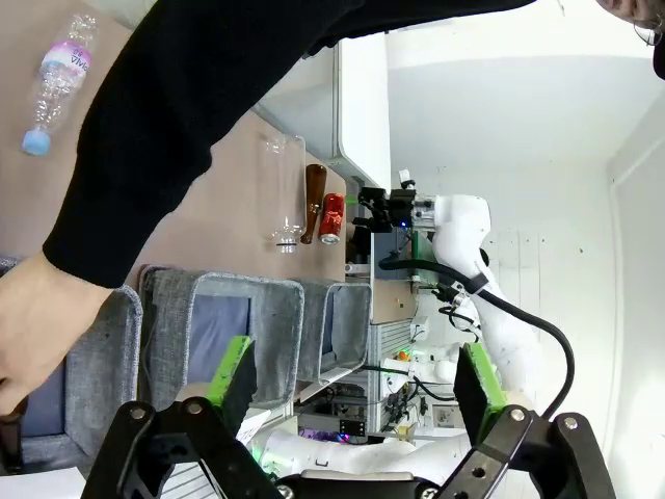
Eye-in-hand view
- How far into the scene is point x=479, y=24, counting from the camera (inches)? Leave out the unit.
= 67.6
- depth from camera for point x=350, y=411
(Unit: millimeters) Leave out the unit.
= 2111
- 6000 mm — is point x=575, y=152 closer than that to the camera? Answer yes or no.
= yes
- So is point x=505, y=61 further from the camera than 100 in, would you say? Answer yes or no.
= no
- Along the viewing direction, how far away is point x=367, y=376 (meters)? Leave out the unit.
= 2.073
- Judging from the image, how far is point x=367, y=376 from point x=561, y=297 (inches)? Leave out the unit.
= 76.2
